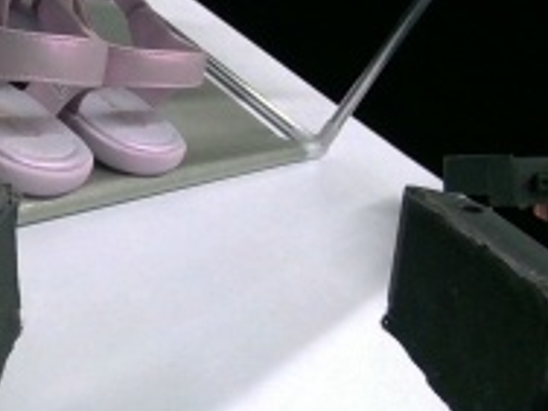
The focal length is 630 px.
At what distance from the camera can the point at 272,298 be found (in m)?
0.288

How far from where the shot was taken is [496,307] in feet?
0.276

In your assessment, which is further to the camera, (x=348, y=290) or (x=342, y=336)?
(x=348, y=290)

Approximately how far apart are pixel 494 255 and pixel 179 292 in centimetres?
18.5

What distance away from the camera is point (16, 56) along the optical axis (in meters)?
0.206

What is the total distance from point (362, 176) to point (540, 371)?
1.287 feet

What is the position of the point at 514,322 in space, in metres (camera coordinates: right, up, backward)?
(0.027, -0.014, -0.081)

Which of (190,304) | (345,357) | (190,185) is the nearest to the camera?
(190,304)

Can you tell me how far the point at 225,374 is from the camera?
0.769 feet

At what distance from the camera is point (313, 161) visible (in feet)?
1.444

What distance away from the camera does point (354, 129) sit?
1.767 ft

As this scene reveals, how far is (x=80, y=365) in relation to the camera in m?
0.199

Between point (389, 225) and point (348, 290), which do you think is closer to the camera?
point (348, 290)

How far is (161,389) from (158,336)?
0.077ft

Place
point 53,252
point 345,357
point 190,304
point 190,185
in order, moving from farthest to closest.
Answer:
point 190,185 → point 345,357 → point 190,304 → point 53,252

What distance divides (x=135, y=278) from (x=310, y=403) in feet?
0.268

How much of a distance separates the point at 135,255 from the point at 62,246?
3.3 centimetres

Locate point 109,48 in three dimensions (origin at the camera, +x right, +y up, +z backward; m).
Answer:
(-0.067, 0.064, -0.248)

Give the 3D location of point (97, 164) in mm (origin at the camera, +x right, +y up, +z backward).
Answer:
(-81, 19, -283)

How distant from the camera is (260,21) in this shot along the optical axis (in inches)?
53.31

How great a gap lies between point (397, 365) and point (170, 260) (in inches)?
4.52

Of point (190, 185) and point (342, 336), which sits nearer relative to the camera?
point (342, 336)

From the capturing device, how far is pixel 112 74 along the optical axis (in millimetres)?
254
